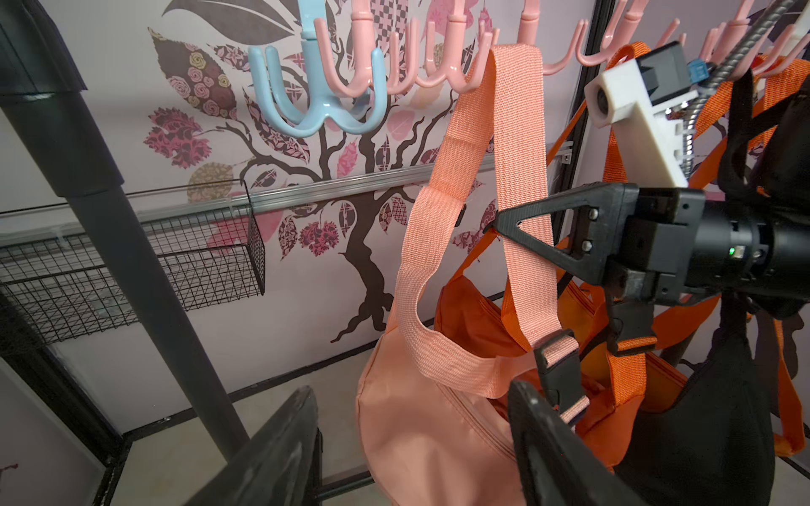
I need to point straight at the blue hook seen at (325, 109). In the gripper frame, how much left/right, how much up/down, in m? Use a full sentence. The alignment correction needed for the blue hook seen at (325, 109) in the gripper's frame is 0.05 metres to the left and 0.08 metres up.
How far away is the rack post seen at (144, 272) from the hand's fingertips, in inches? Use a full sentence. The separation between the fingertips and the rack post seen at (144, 272) measures 7 inches.
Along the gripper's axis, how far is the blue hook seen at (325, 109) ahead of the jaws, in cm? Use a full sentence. The forward distance from the fingertips along the gripper's axis to the blue hook seen at (325, 109) is 11 centimetres.
